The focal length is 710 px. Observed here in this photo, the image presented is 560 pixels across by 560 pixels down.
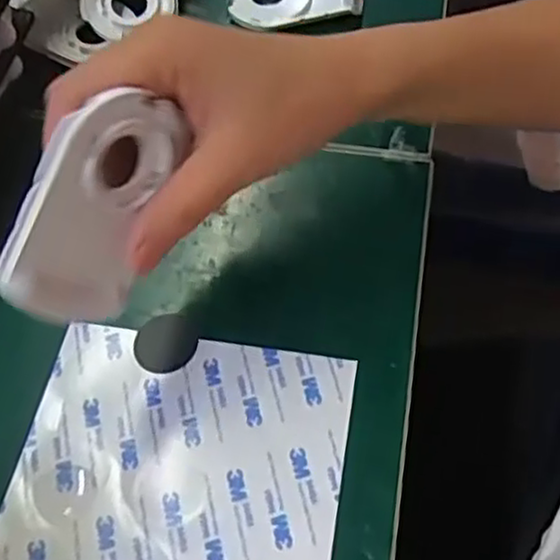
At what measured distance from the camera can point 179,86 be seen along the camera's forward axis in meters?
0.255

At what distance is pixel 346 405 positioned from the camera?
0.320 metres

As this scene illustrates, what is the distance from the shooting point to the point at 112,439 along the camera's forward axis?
32.2 cm

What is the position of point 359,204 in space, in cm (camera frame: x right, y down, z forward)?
(4.3, -4.1, 37.6)

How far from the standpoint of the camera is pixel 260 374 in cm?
32.8

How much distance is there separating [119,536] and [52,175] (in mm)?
153

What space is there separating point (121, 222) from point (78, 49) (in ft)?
0.708

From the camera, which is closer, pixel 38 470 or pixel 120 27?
pixel 38 470

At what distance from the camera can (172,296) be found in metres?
0.353

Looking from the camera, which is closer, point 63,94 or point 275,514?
point 63,94

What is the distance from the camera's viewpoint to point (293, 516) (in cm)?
29.9

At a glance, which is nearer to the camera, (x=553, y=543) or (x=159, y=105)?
(x=159, y=105)

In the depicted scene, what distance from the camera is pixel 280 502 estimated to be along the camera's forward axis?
0.302m

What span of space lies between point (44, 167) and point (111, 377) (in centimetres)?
12.8

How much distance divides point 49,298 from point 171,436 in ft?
0.315

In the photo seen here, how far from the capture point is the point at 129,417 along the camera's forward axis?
32.6cm

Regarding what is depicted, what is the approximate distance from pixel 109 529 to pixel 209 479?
0.143 ft

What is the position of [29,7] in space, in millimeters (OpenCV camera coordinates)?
(-151, -165, 427)

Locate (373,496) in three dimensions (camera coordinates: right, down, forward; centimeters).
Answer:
(3.9, 8.8, 30.1)

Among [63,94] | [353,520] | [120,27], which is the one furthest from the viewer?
[120,27]

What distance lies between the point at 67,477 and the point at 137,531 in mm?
39

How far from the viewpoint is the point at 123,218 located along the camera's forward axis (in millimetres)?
264

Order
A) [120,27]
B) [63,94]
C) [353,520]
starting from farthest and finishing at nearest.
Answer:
1. [120,27]
2. [353,520]
3. [63,94]
